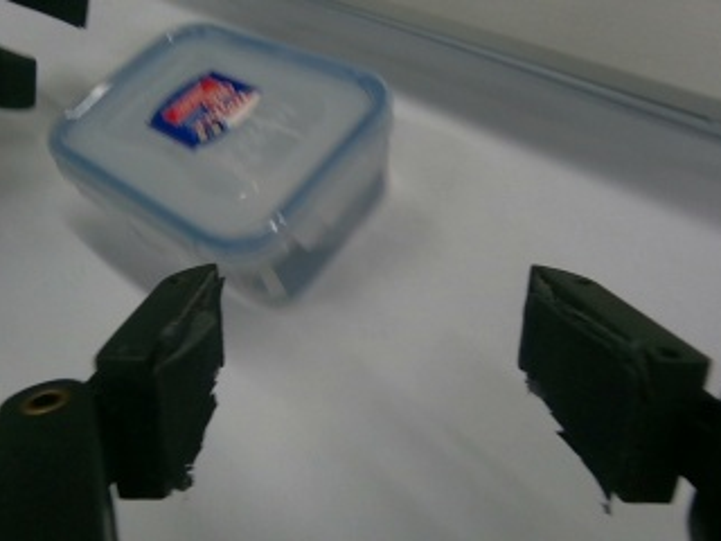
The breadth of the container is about 0.121 metres.
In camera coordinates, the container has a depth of 0.172 metres.
